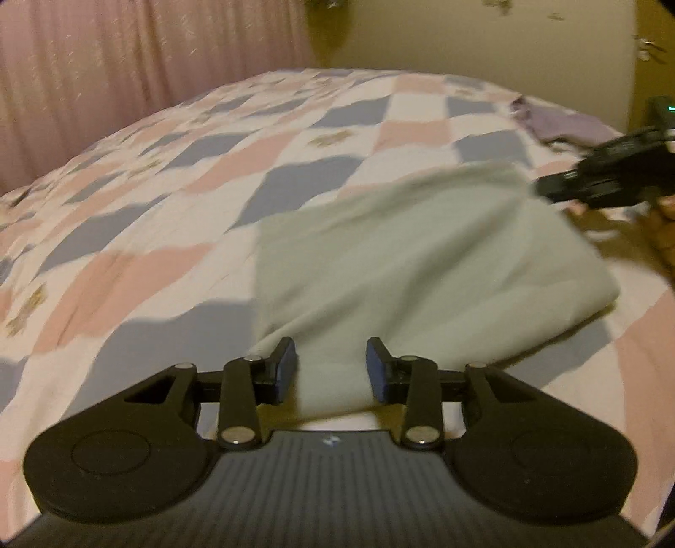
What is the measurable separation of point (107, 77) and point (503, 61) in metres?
2.195

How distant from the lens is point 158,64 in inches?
49.37

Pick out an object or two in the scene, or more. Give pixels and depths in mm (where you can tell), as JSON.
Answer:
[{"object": "purple garment", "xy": [565, 122], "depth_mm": 458}, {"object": "patterned bedspread", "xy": [169, 177], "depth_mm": 473}, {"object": "pale green cloth", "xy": [414, 261]}]

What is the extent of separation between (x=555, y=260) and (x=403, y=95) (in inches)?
23.96

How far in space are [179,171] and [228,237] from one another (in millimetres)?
282

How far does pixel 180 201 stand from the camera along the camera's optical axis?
15.33 inches

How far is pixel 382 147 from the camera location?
0.452 m

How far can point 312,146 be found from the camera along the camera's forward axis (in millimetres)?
479

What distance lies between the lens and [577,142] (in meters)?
0.404

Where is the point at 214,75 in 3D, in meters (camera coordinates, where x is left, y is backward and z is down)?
(0.685, -1.496, -1.149)

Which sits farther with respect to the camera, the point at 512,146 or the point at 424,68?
the point at 424,68

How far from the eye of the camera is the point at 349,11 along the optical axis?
1.786 metres

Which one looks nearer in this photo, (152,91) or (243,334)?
(243,334)

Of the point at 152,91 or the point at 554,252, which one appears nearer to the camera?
the point at 554,252

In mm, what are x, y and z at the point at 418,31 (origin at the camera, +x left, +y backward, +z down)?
(-568, -1592, -1593)

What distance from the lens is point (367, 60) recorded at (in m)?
2.016

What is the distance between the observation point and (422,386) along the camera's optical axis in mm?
83

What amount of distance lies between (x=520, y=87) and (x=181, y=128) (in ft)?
5.815
